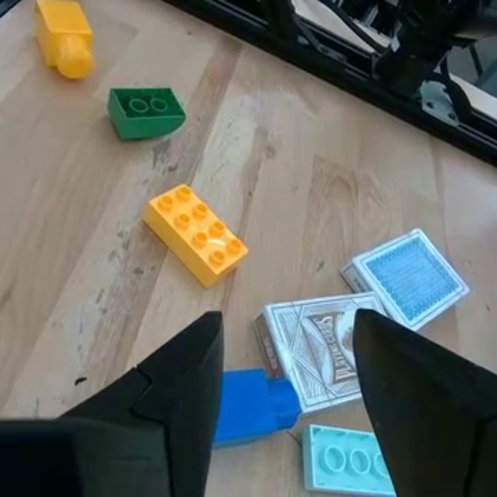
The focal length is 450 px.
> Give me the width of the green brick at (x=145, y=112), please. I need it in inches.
1.5 in
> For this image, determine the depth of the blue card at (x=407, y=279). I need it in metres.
0.331 m
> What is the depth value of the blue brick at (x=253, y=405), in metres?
0.219 m
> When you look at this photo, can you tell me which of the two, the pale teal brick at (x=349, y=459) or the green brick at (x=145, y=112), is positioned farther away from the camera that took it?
the green brick
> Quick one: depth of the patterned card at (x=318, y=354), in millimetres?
264 mm
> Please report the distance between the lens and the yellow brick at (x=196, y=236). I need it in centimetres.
27.2 cm
